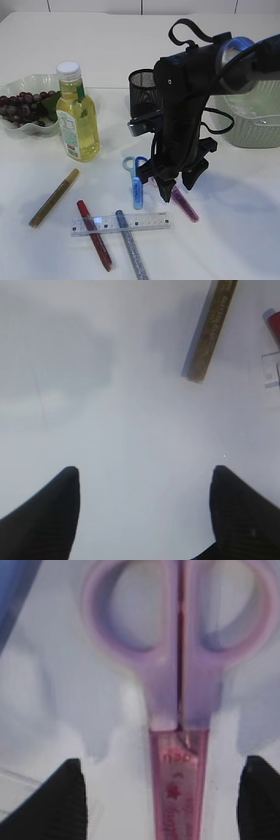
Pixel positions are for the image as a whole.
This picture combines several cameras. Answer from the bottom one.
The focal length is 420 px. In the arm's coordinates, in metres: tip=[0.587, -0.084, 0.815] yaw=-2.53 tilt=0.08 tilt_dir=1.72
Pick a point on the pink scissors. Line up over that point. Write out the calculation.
Pink scissors: at (180, 705)
Where the gripper would land: (161, 746)
Offset right in the image ≈ 0.006 m
Offset up in the image ≈ 0.013 m
Image right, in the arm's axes = (cos(yaw), sin(yaw)) = (cos(-2.53), sin(-2.53)) = (-0.819, -0.574)
Image up, in the arm's axes = (-sin(yaw), cos(yaw)) = (0.574, -0.819)
Move = offset right × image right + offset up × image up = 0.006 × (-0.819, -0.574) + 0.013 × (0.574, -0.819) = (0.003, -0.014) m
New position = tip + move = (0.587, -0.084) + (0.003, -0.014) = (0.590, -0.098) m
Distance to move = √(0.003² + (-0.014)²) = 0.014 m
Lined up already (within 0.02 m)? 0.014 < 0.02, so yes
